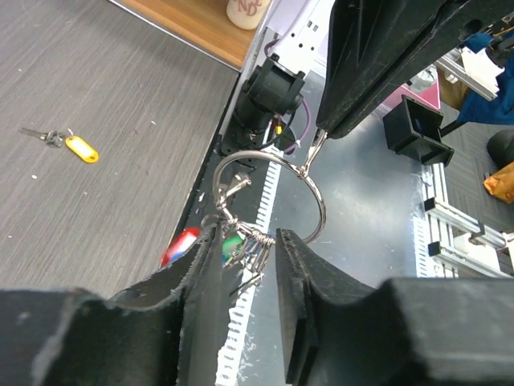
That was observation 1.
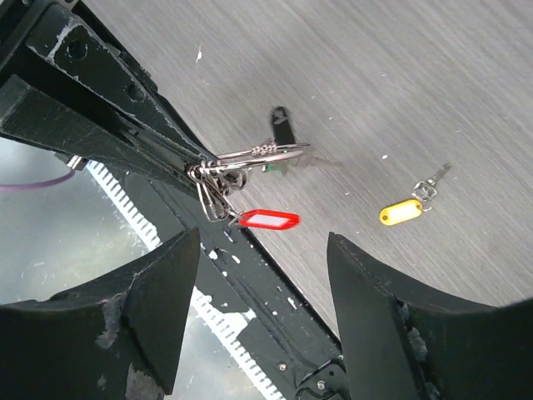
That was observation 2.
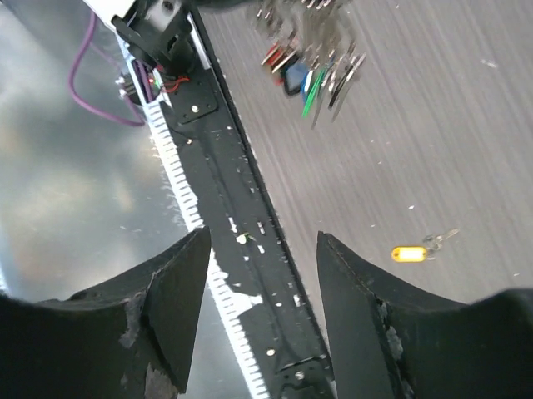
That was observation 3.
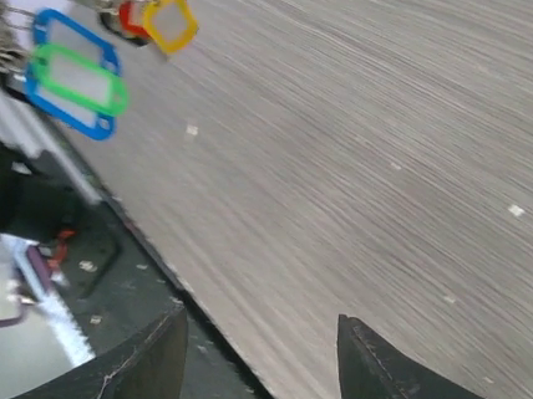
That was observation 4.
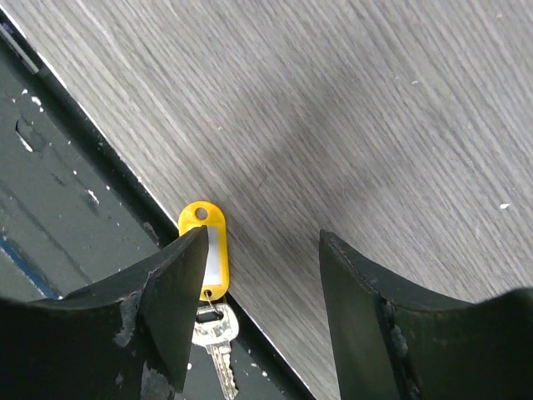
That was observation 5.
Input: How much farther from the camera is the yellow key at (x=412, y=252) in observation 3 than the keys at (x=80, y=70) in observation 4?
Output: 27.6 cm
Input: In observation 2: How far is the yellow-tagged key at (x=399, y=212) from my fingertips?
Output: 28.2 cm
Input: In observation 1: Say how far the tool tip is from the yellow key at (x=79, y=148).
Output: 38.2 cm
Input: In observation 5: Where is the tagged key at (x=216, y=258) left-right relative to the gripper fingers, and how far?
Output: 2.1 cm to the left
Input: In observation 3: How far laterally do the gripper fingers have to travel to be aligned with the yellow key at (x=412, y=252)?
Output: 21.3 cm to the right
